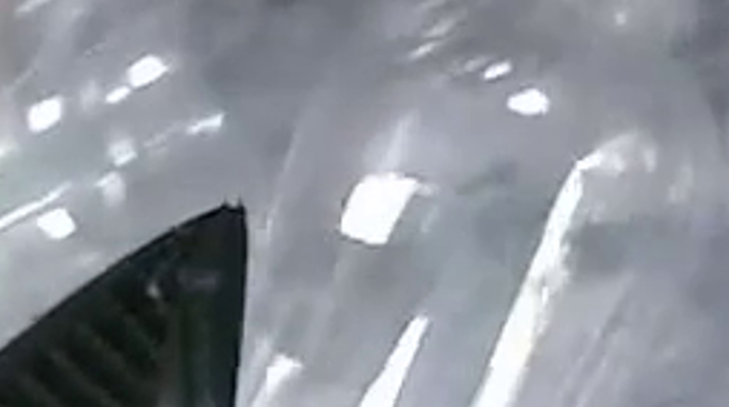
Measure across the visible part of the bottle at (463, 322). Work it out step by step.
Actual size: about 4.8 cm
Edges: (265, 235), (617, 390)
Size in the image = sqrt((617 - 265)^2 + (390 - 235)^2) = 385 px
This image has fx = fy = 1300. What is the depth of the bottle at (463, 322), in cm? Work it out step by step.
Distance = focal length * actual size / size in the image = 1300 * 4.8 / 385 = 16.2 cm
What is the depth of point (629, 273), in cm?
15.7
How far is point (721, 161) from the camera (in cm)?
15.1
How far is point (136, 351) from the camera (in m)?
0.11
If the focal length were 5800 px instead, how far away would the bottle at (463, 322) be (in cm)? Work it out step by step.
Distance = focal length * actual size / size in the image = 5800 * 4.8 / 385 = 72.3 cm
